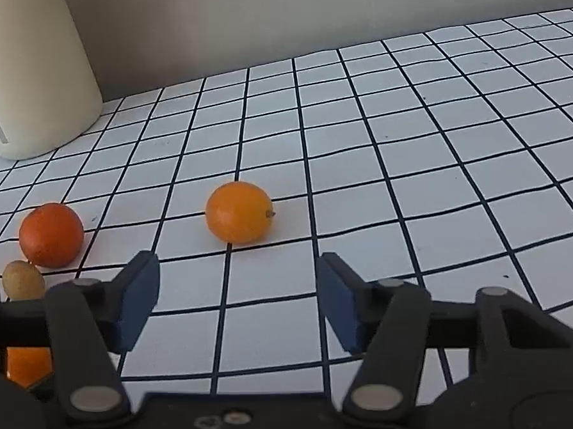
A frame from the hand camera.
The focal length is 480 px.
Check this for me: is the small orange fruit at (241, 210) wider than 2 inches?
No
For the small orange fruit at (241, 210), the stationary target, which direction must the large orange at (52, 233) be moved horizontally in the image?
Right
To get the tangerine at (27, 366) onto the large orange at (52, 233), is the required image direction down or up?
Up
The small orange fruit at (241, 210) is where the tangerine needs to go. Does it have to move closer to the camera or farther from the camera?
Farther
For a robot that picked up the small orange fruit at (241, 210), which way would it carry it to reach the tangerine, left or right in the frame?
Left
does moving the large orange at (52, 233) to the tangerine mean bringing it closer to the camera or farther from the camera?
Closer
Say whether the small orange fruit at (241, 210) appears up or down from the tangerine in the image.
Up
